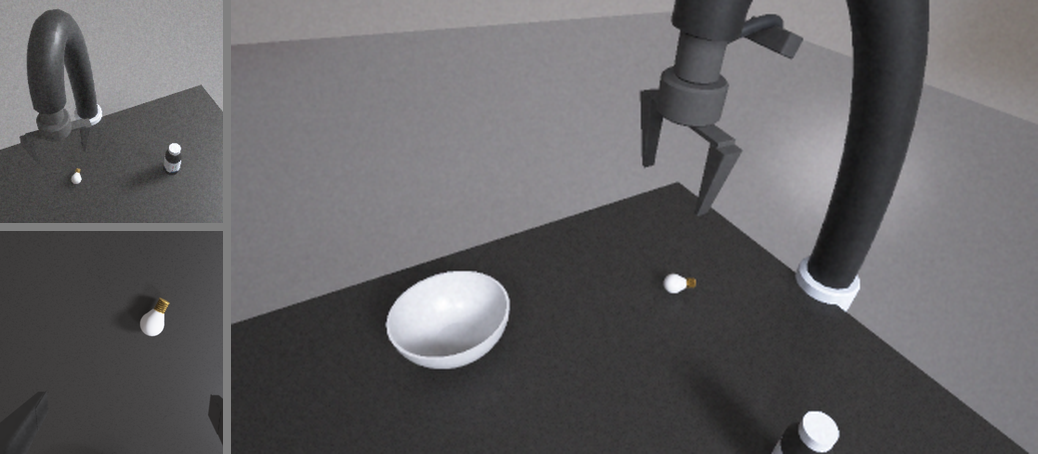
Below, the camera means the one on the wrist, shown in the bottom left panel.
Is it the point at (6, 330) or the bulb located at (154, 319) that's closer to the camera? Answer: The bulb located at (154, 319).
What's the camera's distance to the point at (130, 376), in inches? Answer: 14.1in.
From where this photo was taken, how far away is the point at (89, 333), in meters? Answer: 0.346m.
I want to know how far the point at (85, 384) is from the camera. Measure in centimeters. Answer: 36.9cm.
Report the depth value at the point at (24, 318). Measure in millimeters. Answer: 349mm.
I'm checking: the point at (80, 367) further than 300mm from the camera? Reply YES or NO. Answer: YES.
